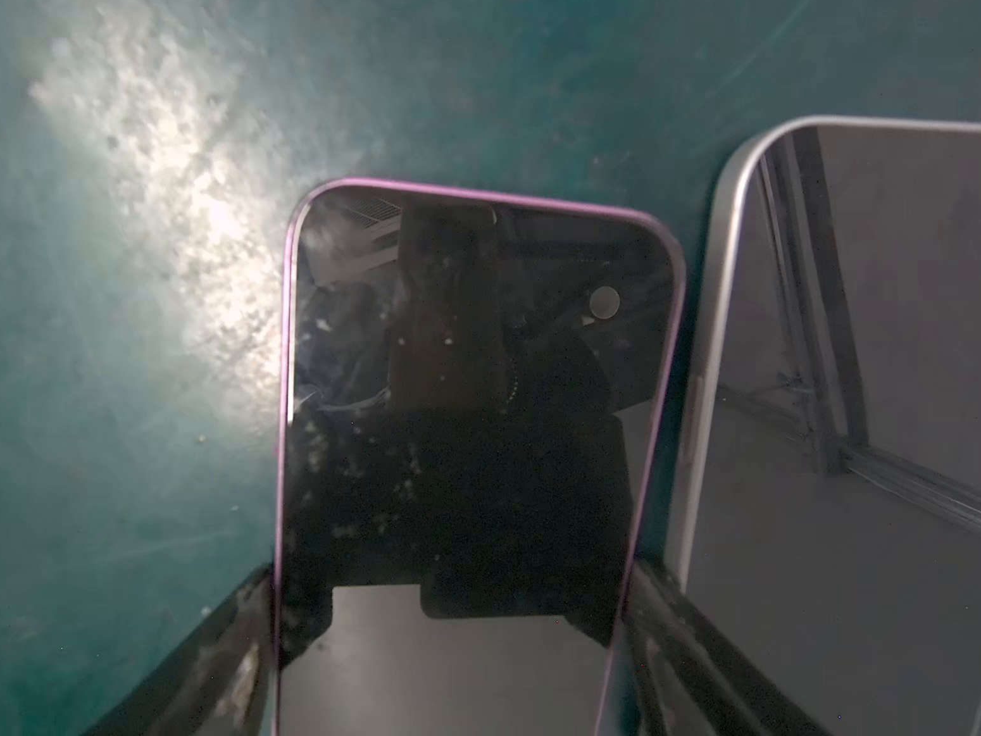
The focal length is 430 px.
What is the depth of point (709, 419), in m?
0.090
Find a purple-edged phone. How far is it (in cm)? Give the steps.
Pixel: (484, 315)
Edges: (281, 456), (646, 468)
Size in the image = sqrt((646 - 281)^2 + (468 - 456)^2) = 365 px
Real size: about 7.4 cm
Distance = focal length * real size / size in the image = 430 * 7.4 / 365 = 8.7 cm
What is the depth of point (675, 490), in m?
0.093
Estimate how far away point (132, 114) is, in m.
0.079
